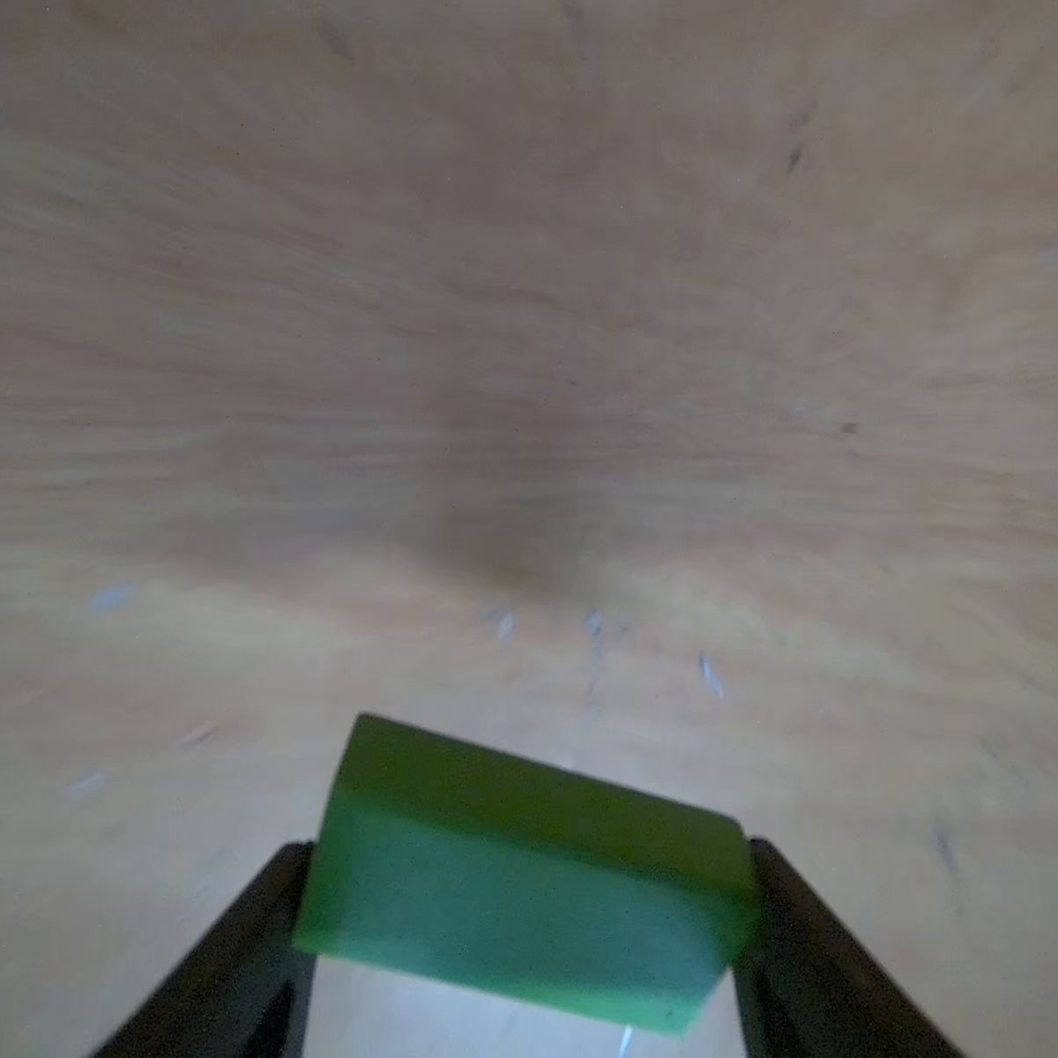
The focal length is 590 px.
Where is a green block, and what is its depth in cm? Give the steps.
Pixel: (519, 879)
Edges: (322, 828), (742, 947)
Apparent span = sqrt((742 - 322)^2 + (947 - 828)^2) = 437 px
Physical span ≈ 5.8 cm
Depth = focal length * physical span / apparent span = 590 * 5.8 / 437 = 7.8 cm
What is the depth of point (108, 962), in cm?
13.8
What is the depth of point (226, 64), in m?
0.116
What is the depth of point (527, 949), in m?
0.080
